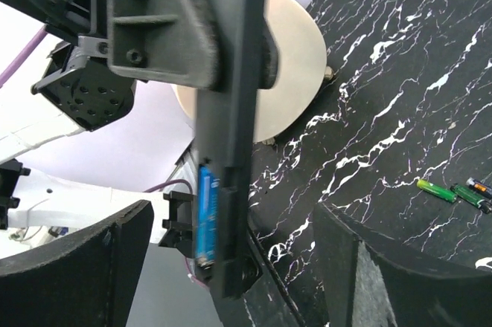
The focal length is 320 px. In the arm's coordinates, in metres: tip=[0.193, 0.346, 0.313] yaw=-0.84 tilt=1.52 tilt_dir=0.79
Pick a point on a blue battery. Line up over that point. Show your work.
Blue battery: at (208, 180)
Spot straight below the gripper: (442, 306)
Offset right in the image: about 0.014 m, ignoring height (the point only appears left of the landing spot because of the viewpoint)
Offset up in the image: about -0.004 m
Image right, in the arm's axes = (cos(yaw), sin(yaw)) = (cos(-0.84), sin(-0.84)) = (0.667, -0.745)
Image up, in the arm's axes = (-sin(yaw), cos(yaw)) = (0.745, 0.667)
Move = offset right * image right + offset up * image up = 0.014 * (0.667, -0.745) + (-0.004) * (0.745, 0.667) = (0.006, -0.013) m
Goal = tip + move = (0.193, 0.346) + (0.006, -0.013) = (0.199, 0.333) m
Distance to move = sqrt(0.006^2 + (-0.013)^2) = 0.014 m
Lined up before the move (within 0.02 m)? 0.014 < 0.02, so yes
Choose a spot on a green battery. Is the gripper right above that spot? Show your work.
Green battery: at (443, 193)
Spot straight below the gripper: (442, 306)
Offset right in the image: about 0.042 m
Offset up in the image: about 0.106 m
Image right, in the arm's axes = (cos(yaw), sin(yaw)) = (cos(-0.84), sin(-0.84)) = (0.667, -0.745)
Image up, in the arm's axes = (-sin(yaw), cos(yaw)) = (0.745, 0.667)
Move = offset right * image right + offset up * image up = 0.042 * (0.667, -0.745) + 0.106 * (0.745, 0.667) = (0.107, 0.039) m
Goal = tip + move = (0.193, 0.346) + (0.107, 0.039) = (0.300, 0.385) m
Distance to move = sqrt(0.107^2 + 0.039^2) = 0.114 m
Lined up (within 0.02 m)? 0.114 >= 0.02, so no
